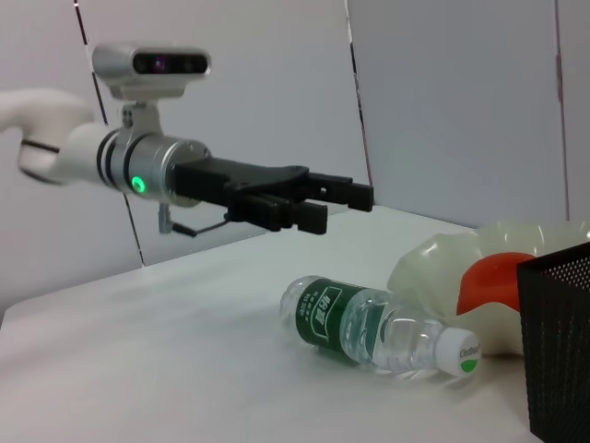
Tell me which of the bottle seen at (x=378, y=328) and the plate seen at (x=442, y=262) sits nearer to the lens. the bottle
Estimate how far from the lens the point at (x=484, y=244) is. about 55.4 centimeters
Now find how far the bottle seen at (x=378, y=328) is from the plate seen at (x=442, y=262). about 15.2 centimeters
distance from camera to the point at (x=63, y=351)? about 59.1 centimeters
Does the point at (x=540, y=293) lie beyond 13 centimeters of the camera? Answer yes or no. yes
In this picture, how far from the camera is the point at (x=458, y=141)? about 73.9 centimeters
